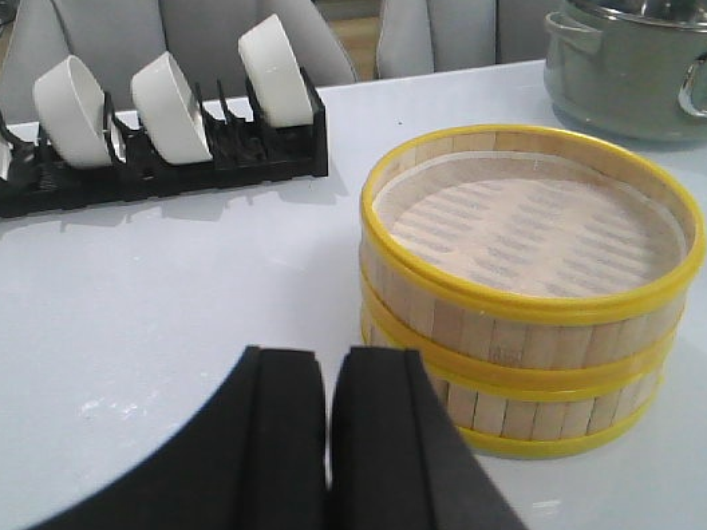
The distance between the lens and point (580, 410) is 0.41 m.
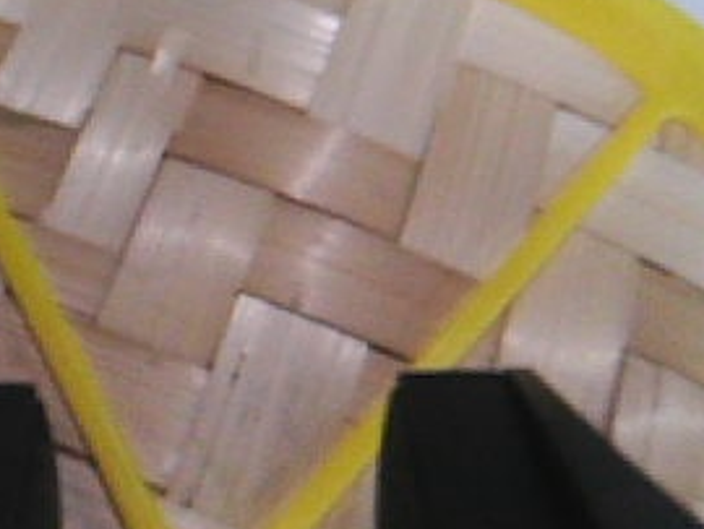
The distance between the lens and point (541, 472) is 0.10 m.
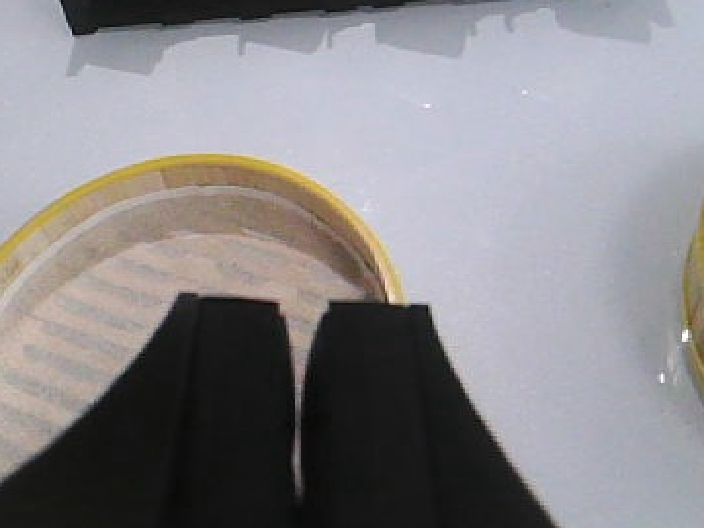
The distance between the lens and point (71, 198) is 0.50 m.
